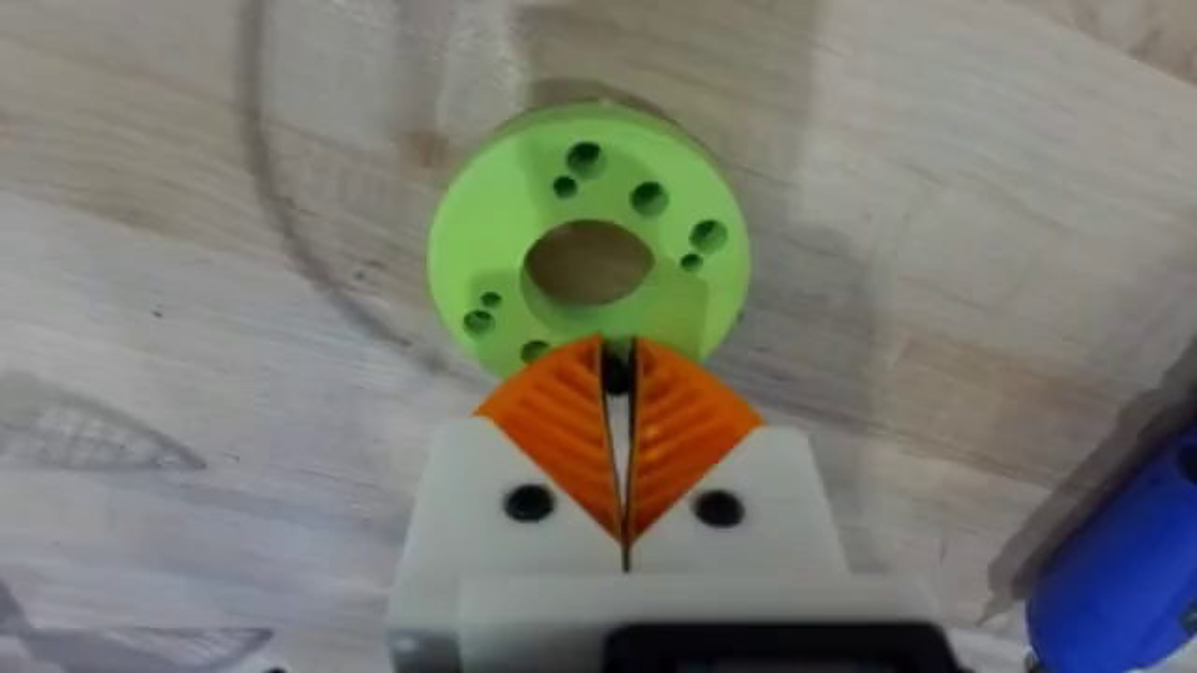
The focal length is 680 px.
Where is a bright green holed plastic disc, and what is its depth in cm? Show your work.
Location: (588, 161)
Endpoints: (429, 251), (743, 221)
Span in the image = √((743 - 429)² + (251 - 221)²) = 315 px
True span ≈ 8.4 cm
Depth = focal length × true span / span in the image = 680 × 8.4 / 315 = 18.1 cm
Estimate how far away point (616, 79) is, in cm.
18.0
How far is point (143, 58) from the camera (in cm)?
17.5
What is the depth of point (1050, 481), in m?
0.264
